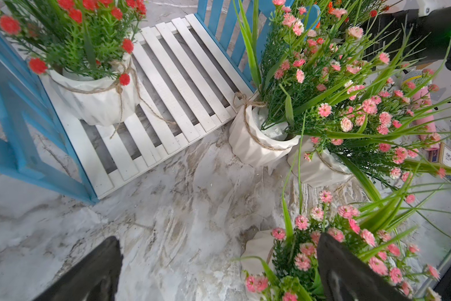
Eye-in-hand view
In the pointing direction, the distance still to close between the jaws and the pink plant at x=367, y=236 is 30 millimetres.
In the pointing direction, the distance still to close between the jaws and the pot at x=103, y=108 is 151 millimetres.
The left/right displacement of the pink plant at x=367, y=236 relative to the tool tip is 105 millimetres right.
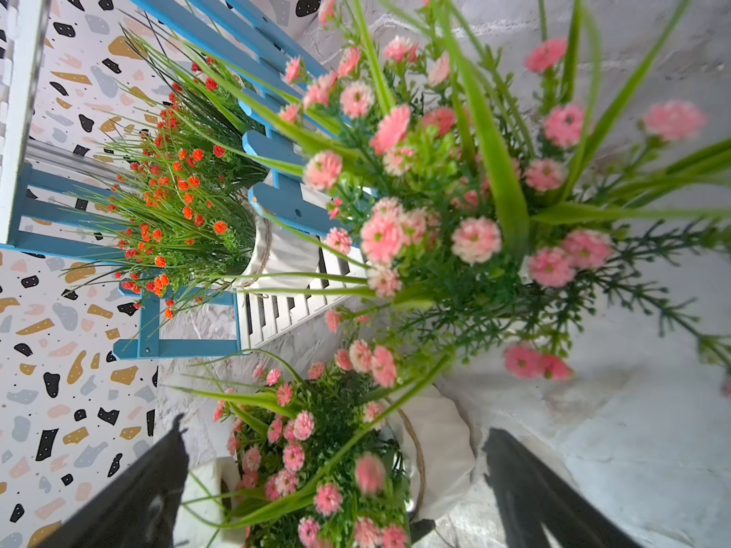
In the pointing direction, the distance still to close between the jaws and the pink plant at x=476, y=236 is 11 millimetres.
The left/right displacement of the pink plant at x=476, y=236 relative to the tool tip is 35 millimetres right.
